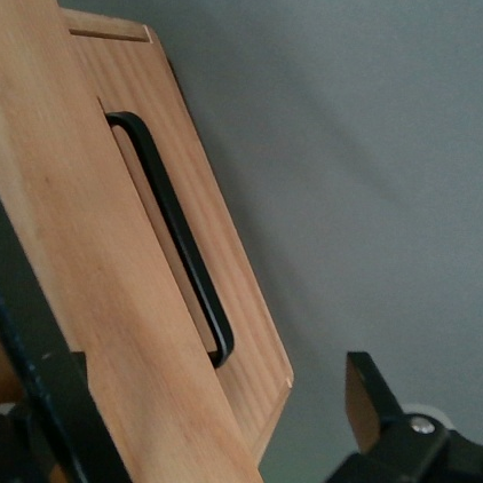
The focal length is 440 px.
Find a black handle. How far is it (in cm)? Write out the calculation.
Position in the image: (133, 125)
Endpoints: (122, 112), (228, 356)
Span in pixels = sqrt((228 - 122)^2 + (356 - 112)^2) = 266 px
True span: about 16.2 cm
Distance = focal length * true span / span in pixels = 440 * 16.2 / 266 = 26.8 cm
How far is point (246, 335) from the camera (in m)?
0.355
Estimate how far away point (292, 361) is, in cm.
41.3
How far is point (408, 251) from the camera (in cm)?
34.3
